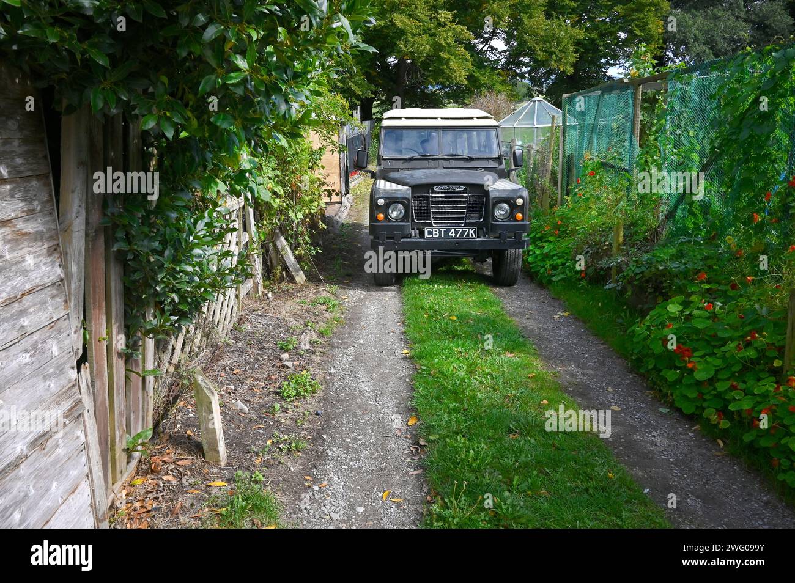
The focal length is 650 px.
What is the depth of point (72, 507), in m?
2.756
